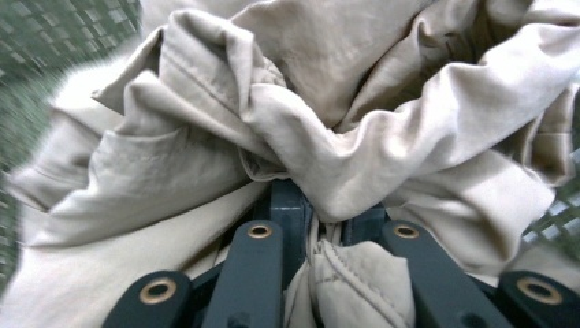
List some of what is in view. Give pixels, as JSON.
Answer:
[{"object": "beige garment", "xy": [322, 211]}]

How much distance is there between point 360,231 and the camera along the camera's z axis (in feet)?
0.299
